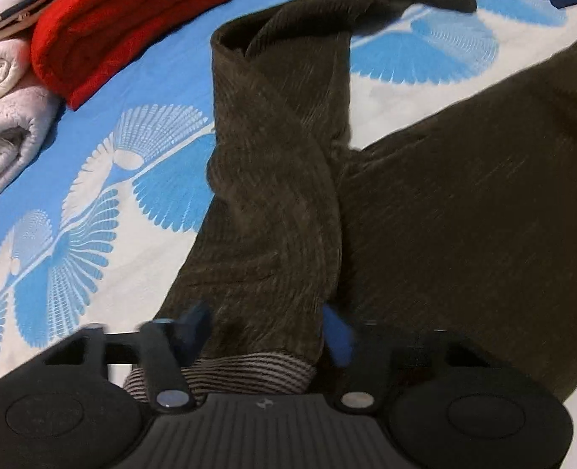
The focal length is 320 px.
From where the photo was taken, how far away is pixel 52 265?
0.36 meters

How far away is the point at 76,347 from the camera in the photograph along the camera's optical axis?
73 mm

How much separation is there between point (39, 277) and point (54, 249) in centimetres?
5.1

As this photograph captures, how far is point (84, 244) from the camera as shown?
353 mm

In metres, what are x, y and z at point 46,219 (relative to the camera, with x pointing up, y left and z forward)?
(0.025, 0.410, 0.420)

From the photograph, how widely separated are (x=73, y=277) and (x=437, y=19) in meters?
0.64

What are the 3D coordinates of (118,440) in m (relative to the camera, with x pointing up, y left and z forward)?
(-0.039, 0.031, 0.043)

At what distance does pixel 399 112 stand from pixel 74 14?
25.82 inches

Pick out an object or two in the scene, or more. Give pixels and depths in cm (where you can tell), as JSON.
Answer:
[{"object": "striped ribbed band", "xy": [229, 375]}, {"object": "folded red knit", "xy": [135, 20], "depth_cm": 52.7}]

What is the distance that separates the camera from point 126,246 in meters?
0.33

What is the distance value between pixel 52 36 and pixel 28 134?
239 millimetres

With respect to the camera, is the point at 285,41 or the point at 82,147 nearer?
the point at 285,41

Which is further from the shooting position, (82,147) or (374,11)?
(82,147)

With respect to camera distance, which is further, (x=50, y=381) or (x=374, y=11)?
(x=374, y=11)

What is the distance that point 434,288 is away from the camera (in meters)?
0.18

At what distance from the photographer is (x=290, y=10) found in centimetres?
36.7

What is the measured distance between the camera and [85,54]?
1.686 ft

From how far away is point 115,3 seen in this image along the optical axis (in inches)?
18.02
